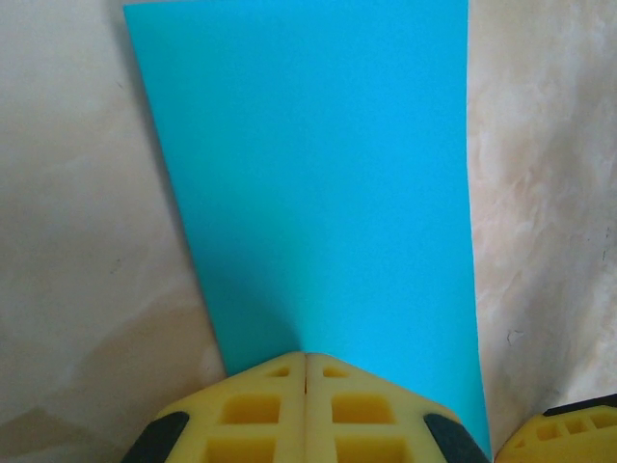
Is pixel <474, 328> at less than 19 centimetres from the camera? Yes.
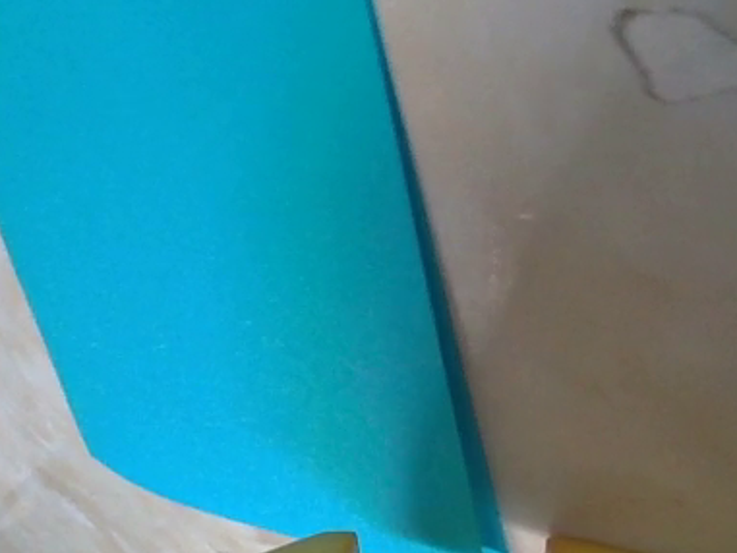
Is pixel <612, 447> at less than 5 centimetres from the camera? No.
